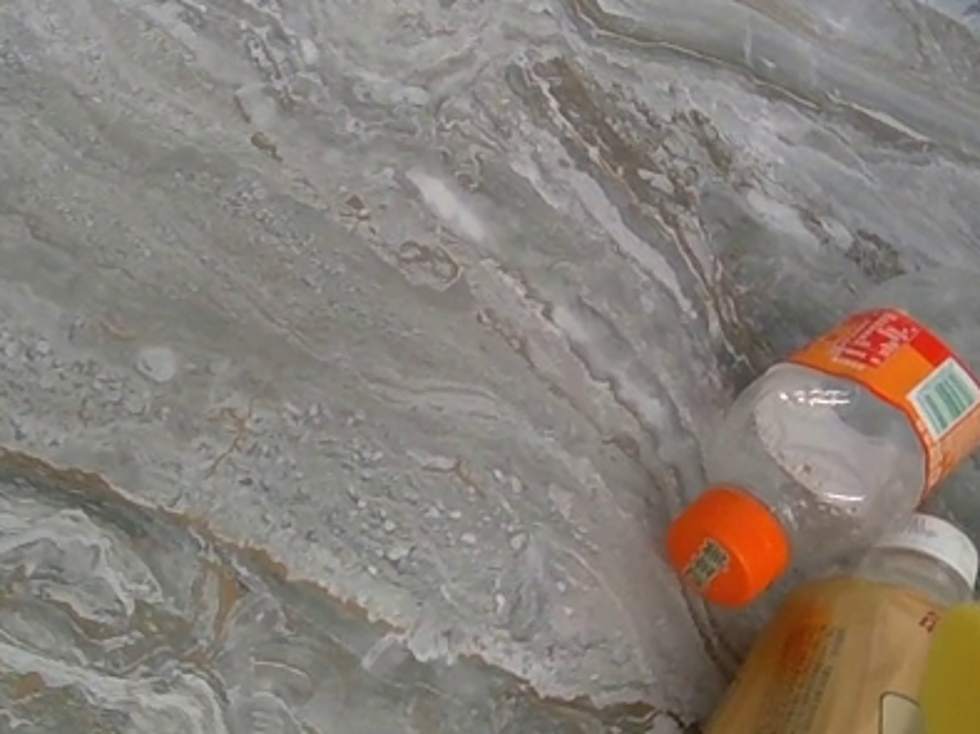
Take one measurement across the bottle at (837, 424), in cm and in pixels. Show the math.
Actual span ≈ 5.7 cm
Opposite edges: (788, 360), (906, 514)
Apparent span = √((906 - 788)² + (514 - 360)²) = 194 px
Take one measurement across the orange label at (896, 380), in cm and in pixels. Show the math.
Actual span ≈ 5.5 cm
Opposite edges: (841, 327), (972, 453)
Apparent span = √((972 - 841)² + (453 - 327)²) = 182 px
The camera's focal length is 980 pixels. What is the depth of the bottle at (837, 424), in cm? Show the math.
Depth = focal length × actual span / apparent span = 980 × 5.7 / 194 = 28.8 cm
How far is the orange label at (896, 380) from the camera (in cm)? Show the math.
Depth = focal length × actual span / apparent span = 980 × 5.5 / 182 = 29.6 cm
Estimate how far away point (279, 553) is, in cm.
25.3
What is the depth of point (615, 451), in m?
0.31
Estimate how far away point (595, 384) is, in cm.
32.2
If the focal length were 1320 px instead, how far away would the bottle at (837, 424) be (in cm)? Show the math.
Depth = focal length × actual span / apparent span = 1320 × 5.7 / 194 = 38.8 cm
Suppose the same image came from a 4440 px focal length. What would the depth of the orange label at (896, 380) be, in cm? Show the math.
Depth = focal length × actual span / apparent span = 4440 × 5.5 / 182 = 134.2 cm
